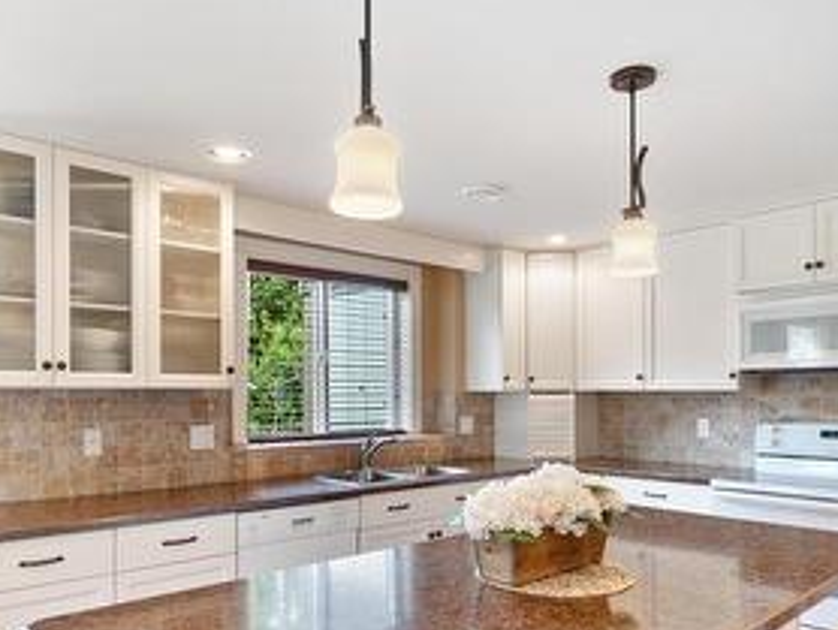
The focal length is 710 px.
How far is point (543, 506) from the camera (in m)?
1.541
